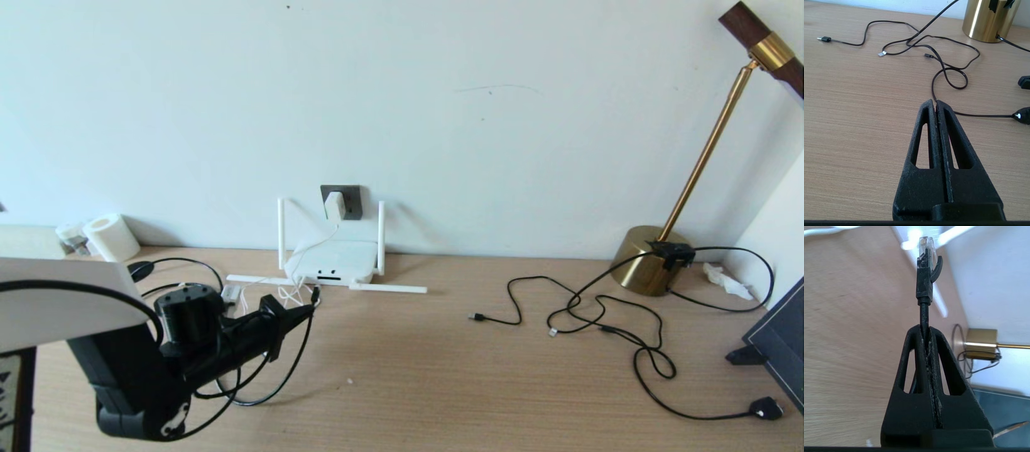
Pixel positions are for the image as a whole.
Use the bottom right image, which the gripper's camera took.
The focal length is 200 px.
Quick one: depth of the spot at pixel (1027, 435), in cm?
About 75cm from the camera.
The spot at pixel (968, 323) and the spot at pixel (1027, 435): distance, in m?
Around 0.46m.
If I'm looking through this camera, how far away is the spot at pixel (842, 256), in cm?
It's about 14cm away.
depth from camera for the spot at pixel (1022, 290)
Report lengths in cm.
The spot at pixel (1022, 290) sits about 52cm away.
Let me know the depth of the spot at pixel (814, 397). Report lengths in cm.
Close to 15cm.
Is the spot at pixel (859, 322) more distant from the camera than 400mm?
No.
